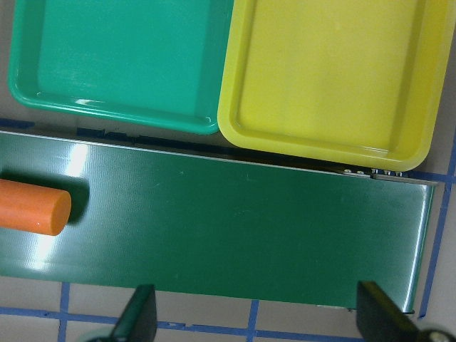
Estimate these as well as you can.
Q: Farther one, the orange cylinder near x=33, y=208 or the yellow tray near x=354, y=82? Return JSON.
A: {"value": "yellow tray"}
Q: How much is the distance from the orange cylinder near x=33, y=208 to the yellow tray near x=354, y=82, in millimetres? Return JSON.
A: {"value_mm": 386}
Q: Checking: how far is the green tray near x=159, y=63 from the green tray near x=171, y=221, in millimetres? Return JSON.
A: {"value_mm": 189}
